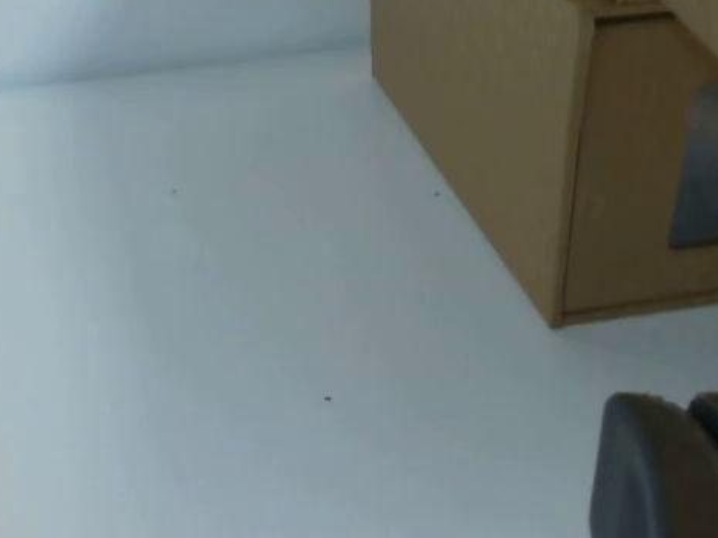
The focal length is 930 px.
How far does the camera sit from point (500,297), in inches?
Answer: approximately 14.4 inches
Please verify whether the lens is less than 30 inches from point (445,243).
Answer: yep
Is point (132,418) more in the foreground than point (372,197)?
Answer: yep
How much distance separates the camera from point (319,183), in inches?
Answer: approximately 18.1 inches
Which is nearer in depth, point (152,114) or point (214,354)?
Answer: point (214,354)
